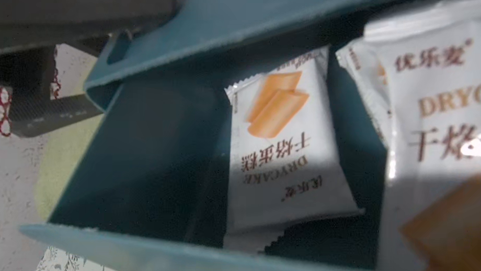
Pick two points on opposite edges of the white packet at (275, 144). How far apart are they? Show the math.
True size ≈ 6.3 cm
Endpoints: (261, 74), (291, 224)
Size in pixels = √((291 - 261)² + (224 - 74)²) = 153 px
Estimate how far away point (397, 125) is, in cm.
9.7
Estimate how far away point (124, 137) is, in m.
0.138
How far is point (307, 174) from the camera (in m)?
0.126
